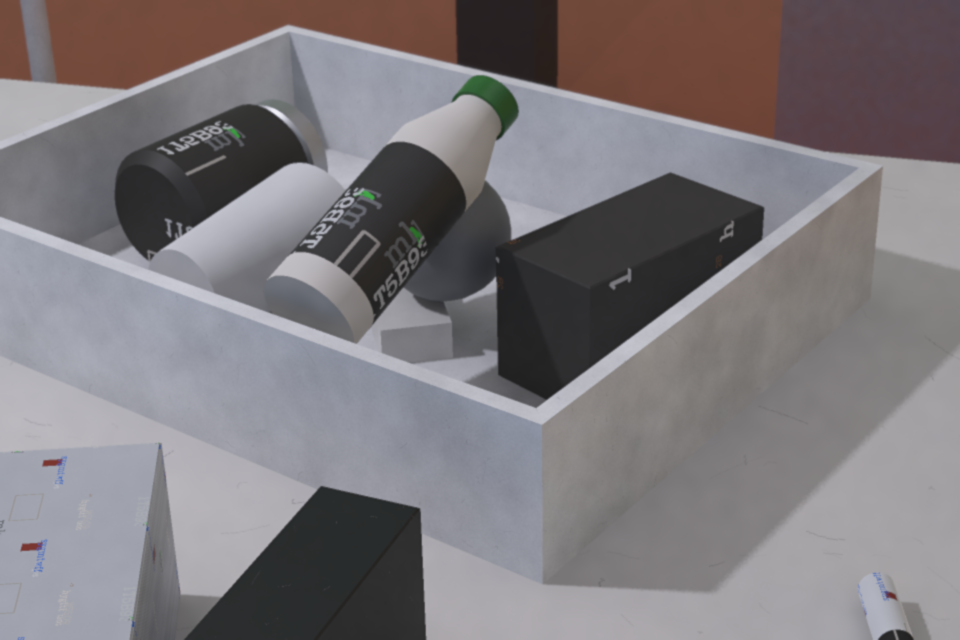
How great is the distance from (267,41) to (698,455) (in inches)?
16.91

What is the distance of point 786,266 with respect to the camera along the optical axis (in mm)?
810

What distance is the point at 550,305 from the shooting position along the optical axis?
793mm

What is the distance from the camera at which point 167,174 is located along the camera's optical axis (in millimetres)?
906

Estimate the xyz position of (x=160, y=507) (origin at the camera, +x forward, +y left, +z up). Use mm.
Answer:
(650, 119, -70)

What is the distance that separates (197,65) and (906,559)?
20.69 inches

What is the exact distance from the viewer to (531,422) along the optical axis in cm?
66.6

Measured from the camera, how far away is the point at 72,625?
56.6 centimetres

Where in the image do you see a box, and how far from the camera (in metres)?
(610,275), 0.778 metres

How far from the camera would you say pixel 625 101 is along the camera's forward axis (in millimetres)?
3441

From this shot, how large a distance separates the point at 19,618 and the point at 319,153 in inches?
17.76

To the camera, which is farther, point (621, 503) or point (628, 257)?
point (628, 257)

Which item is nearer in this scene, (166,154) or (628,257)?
(628,257)

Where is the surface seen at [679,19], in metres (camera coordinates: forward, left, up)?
(3.877, -0.443, 0.668)

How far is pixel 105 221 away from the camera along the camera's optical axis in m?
0.993

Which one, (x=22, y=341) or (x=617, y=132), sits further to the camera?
(x=617, y=132)

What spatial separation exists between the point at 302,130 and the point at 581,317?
26.0 cm

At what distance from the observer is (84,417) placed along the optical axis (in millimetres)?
820
